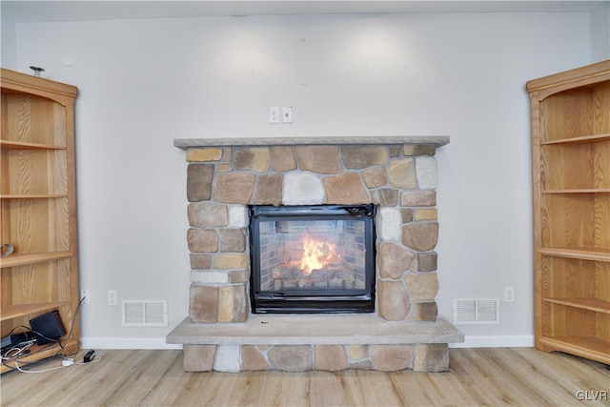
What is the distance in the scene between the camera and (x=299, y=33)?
7.54 feet

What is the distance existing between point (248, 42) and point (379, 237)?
5.30ft

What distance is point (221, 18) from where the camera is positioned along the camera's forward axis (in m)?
2.30

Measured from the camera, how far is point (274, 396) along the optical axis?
176 cm

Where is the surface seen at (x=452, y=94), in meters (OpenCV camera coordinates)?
(1.02, -0.75, 2.29)

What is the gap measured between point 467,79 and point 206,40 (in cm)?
184

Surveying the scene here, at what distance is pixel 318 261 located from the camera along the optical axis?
225cm

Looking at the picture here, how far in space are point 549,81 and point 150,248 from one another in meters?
2.91

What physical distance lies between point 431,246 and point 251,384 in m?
1.35

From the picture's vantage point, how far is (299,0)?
2143mm

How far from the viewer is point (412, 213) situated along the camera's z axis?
6.77 ft

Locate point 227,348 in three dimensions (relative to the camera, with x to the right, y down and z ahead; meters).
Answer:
(-0.47, 0.88, 2.00)

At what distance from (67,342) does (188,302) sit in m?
0.83

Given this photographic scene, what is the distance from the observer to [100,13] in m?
2.27

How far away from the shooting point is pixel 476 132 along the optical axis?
2.30 meters

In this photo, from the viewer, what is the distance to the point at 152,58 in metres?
2.33

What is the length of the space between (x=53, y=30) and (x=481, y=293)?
3549mm

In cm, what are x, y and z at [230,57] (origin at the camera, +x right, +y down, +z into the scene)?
(-52, -102, 231)
